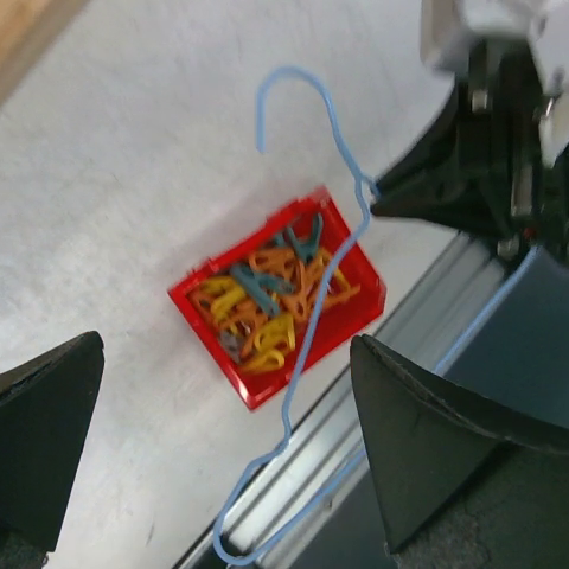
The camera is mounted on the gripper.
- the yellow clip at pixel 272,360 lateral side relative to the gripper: right
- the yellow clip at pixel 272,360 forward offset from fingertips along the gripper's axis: 12.6 cm
